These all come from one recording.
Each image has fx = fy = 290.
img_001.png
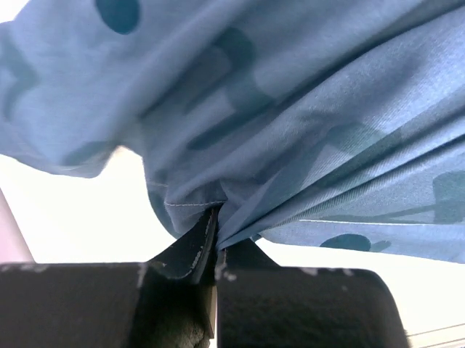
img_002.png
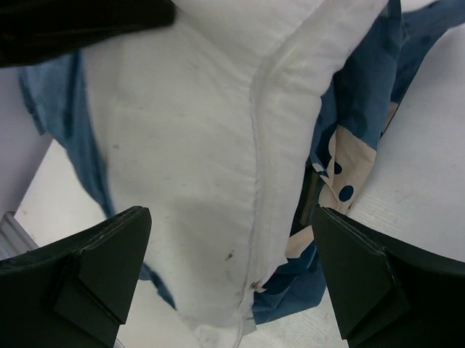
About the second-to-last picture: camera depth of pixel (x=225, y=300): 31 millimetres
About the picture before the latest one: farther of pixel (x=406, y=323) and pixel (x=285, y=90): pixel (x=406, y=323)
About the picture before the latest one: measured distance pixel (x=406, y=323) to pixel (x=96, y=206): 389 millimetres
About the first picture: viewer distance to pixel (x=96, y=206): 252 millimetres
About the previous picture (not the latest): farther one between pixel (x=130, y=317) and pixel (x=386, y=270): pixel (x=386, y=270)
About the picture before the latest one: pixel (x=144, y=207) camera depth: 258 millimetres
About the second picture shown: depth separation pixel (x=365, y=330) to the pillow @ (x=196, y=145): 92 millimetres
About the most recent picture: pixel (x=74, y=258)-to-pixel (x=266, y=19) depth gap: 63 millimetres
